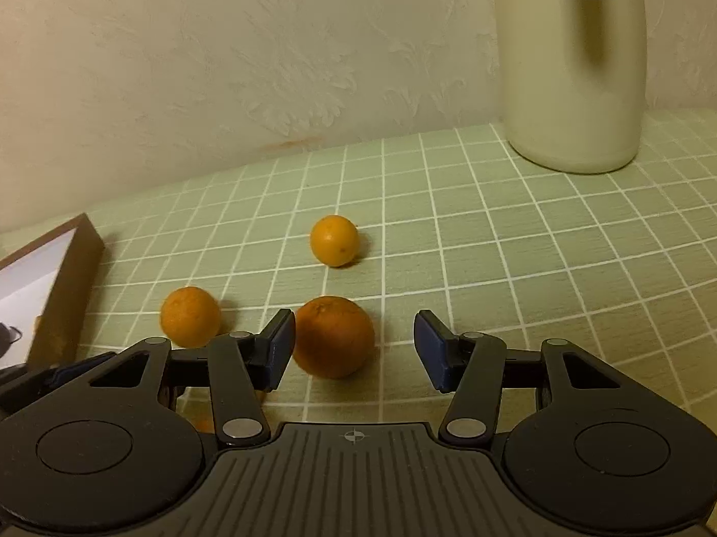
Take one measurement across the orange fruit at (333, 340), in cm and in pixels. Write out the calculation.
Physical size: about 4.0 cm
Edges: (331, 378), (336, 296)
Size in pixels = sqrt((336 - 331)^2 + (378 - 296)^2) = 82 px
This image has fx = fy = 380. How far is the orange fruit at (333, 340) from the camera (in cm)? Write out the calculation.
Depth = focal length * physical size / size in pixels = 380 * 4.0 / 82 = 18.5 cm
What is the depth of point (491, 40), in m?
0.34
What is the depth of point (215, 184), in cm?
39.4
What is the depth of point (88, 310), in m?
0.28
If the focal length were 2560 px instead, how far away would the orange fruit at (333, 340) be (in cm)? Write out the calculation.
Depth = focal length * physical size / size in pixels = 2560 * 4.0 / 82 = 124.9 cm
